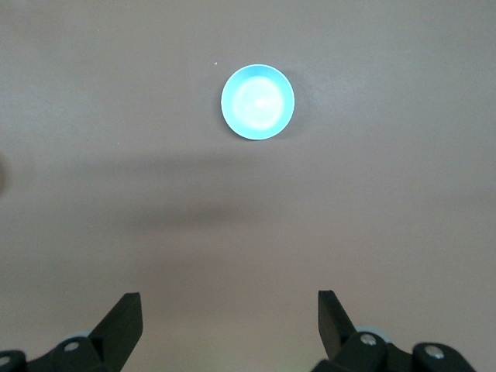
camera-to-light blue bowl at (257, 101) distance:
0.523 m
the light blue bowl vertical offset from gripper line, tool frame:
Up: 0.167 m
